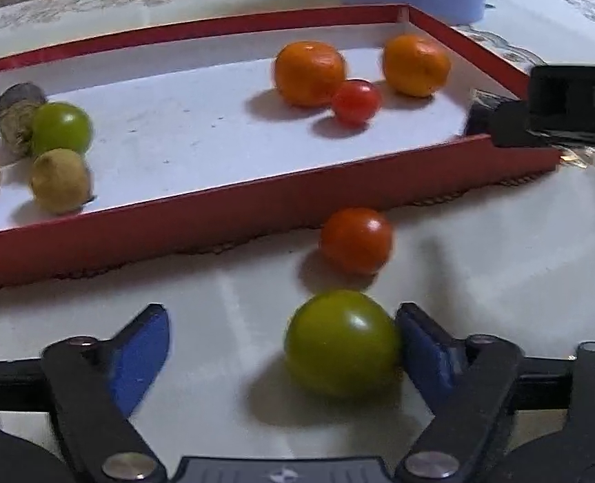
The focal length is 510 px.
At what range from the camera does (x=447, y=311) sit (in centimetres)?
18.5

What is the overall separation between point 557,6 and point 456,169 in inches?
18.58

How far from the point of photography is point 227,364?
0.17 meters

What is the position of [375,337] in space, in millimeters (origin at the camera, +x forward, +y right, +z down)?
(145, 22, 28)

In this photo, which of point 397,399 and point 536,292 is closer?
point 397,399

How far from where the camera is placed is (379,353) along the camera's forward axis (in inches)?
5.67

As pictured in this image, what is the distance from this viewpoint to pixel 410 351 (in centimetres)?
13.7

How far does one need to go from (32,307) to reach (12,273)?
0.050 ft

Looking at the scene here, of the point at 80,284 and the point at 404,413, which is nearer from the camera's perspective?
the point at 404,413

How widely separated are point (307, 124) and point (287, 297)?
0.418 feet

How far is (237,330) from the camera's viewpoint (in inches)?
7.07

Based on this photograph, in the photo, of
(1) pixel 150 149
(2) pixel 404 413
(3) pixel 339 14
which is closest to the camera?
(2) pixel 404 413

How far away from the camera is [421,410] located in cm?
15.4

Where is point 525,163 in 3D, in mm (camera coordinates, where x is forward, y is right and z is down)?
(241, 115, -37)

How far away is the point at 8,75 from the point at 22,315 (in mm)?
202

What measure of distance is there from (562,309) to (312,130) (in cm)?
16.2

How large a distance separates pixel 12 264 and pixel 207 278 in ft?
0.25

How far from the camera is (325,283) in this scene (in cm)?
19.6

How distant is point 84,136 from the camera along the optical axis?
9.71 inches

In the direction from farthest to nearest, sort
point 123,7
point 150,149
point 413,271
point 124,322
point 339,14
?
1. point 123,7
2. point 339,14
3. point 150,149
4. point 413,271
5. point 124,322

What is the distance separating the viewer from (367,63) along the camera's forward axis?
1.153 ft

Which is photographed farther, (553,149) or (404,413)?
(553,149)

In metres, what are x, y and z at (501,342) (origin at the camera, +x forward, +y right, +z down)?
(0.099, 0.042, 0.022)
